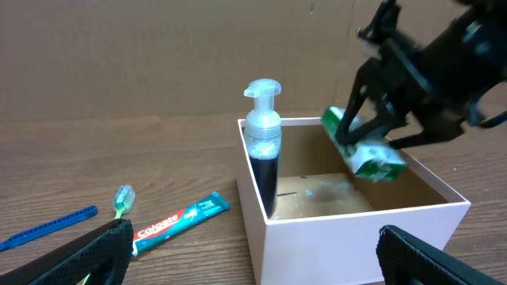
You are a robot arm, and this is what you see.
Would a coin placed midway between the toothpaste tube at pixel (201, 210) and the green-and-white packet at pixel (374, 161) be on the left of the green-and-white packet at pixel (374, 161) in the photo?
a) no
b) yes
b) yes
If the image is revealed gradually from the bottom up, which of the green-and-white packet at pixel (374, 161) or the toothpaste tube appears last?
a) the toothpaste tube
b) the green-and-white packet
b) the green-and-white packet
If the goal is to get the green-and-white packet at pixel (374, 161) farther from the photo's vertical midline, should I tap its right or left side?
a) right
b) left
b) left
Someone who gets it wrong says the toothpaste tube is on which side of the gripper in the camera view, right or left?
a) right
b) left
a) right
